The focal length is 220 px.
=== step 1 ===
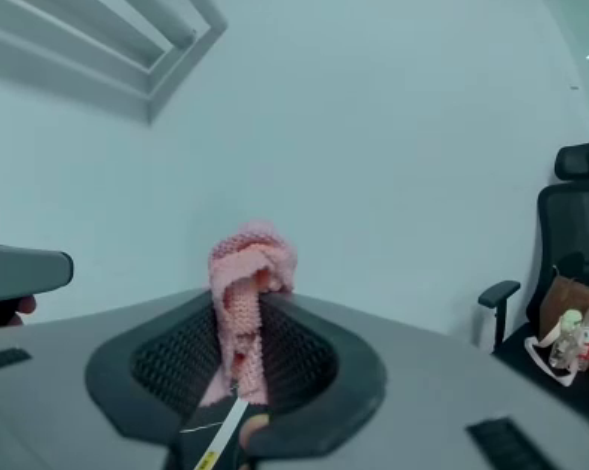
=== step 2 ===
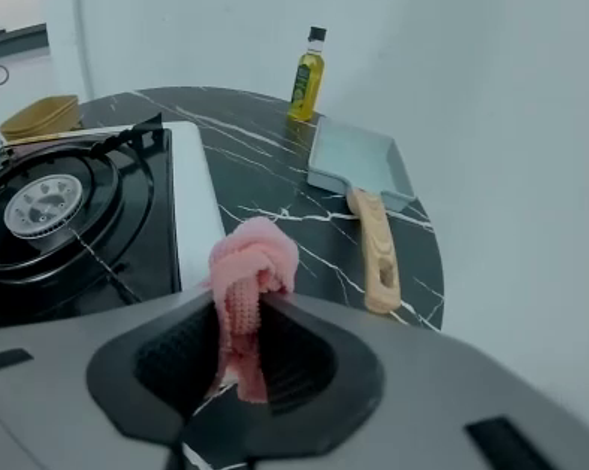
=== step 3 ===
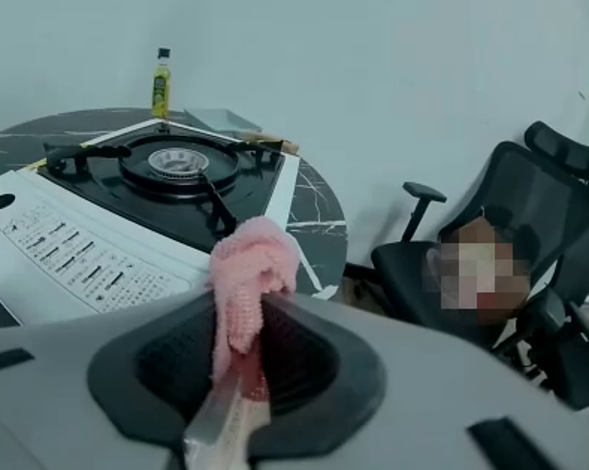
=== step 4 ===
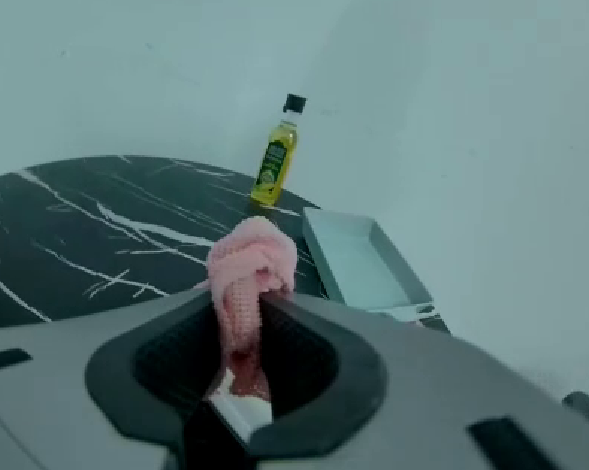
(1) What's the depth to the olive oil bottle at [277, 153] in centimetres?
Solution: The camera is 37.1 centimeters from the olive oil bottle at [277, 153].
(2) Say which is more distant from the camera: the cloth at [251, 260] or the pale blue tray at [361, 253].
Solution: It would be the pale blue tray.
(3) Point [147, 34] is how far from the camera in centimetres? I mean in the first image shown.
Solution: Looks like 70.4 centimeters.
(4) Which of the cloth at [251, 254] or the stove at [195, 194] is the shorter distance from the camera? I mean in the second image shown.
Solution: The cloth is the nearer one.
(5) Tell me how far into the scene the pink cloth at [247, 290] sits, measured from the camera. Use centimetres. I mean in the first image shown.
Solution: I'd estimate 10.2 centimeters.
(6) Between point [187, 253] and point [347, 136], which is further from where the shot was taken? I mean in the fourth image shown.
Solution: Point [347, 136] is further away.
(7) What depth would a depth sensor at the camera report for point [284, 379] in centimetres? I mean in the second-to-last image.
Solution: 9.5 centimeters from the camera.
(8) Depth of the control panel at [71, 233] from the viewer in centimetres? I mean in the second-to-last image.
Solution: It's about 10.4 centimeters away.
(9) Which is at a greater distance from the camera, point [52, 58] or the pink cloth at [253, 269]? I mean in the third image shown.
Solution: Point [52, 58] is deeper.
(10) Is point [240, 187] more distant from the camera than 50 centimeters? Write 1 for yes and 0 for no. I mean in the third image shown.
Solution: 0
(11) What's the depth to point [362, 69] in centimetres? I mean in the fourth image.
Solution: Looks like 51.3 centimeters.
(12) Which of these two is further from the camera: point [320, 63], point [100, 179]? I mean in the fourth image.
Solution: Point [320, 63] is the more distant one.
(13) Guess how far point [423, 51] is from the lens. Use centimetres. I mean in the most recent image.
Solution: About 41.9 centimeters.
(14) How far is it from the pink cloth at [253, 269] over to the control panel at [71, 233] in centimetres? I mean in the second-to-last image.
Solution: Around 12.3 centimeters, point to point.
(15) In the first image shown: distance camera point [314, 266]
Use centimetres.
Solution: Looks like 97.5 centimeters.
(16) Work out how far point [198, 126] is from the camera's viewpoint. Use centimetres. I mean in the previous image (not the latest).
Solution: Somewhere near 50.8 centimeters.
